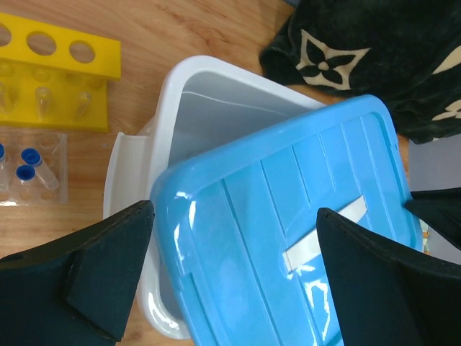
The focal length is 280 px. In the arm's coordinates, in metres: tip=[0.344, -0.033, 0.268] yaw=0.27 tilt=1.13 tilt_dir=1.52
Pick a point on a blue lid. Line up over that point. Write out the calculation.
Blue lid: pixel (234, 205)
Going straight down, the gripper lands at: (187, 211)
Error right in the picture ≈ 0.041 m
Error up in the picture ≈ 0.005 m
Picture right, in the arm's axes = (cos(yaw), sin(yaw)) = (cos(0.27), sin(0.27)) = (0.964, 0.267)
Picture up, in the arm's axes = (-sin(yaw), cos(yaw)) = (-0.267, 0.964)
Move = error right × picture right + error up × picture up = 0.041 × (0.964, 0.267) + 0.005 × (-0.267, 0.964) = (0.038, 0.016) m
Target = tip + move = (0.344, -0.033) + (0.038, 0.016) = (0.382, -0.017) m
Length of the move = √(0.038² + 0.016²) = 0.041 m
Lined up before the move (within 0.02 m)? 0.041 ≥ 0.02, so no
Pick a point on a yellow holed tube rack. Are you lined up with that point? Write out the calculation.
Yellow holed tube rack: pixel (56, 68)
Going straight down, the gripper lands at: (187, 211)
Error right in the picture ≈ -0.090 m
Error up in the picture ≈ 0.126 m
Picture right, in the arm's axes = (cos(yaw), sin(yaw)) = (cos(0.27), sin(0.27)) = (0.964, 0.267)
Picture up, in the arm's axes = (-sin(yaw), cos(yaw)) = (-0.267, 0.964)
Move = error right × picture right + error up × picture up = -0.090 × (0.964, 0.267) + 0.126 × (-0.267, 0.964) = (-0.120, 0.097) m
Target = tip + move = (0.344, -0.033) + (-0.120, 0.097) = (0.224, 0.064) m
Length of the move = √((-0.120)² + 0.097²) = 0.154 m
Lined up (within 0.02 m)? 0.154 ≥ 0.02, so no
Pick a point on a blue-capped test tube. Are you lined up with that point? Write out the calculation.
Blue-capped test tube: pixel (31, 156)
Going straight down, the gripper lands at: (187, 211)
Error right in the picture ≈ -0.101 m
Error up in the picture ≈ 0.045 m
Picture right, in the arm's axes = (cos(yaw), sin(yaw)) = (cos(0.27), sin(0.27)) = (0.964, 0.267)
Picture up, in the arm's axes = (-sin(yaw), cos(yaw)) = (-0.267, 0.964)
Move = error right × picture right + error up × picture up = -0.101 × (0.964, 0.267) + 0.045 × (-0.267, 0.964) = (-0.109, 0.016) m
Target = tip + move = (0.344, -0.033) + (-0.109, 0.016) = (0.235, -0.017) m
Length of the move = √((-0.109)² + 0.016²) = 0.110 m
Lined up (within 0.02 m)? 0.110 ≥ 0.02, so no
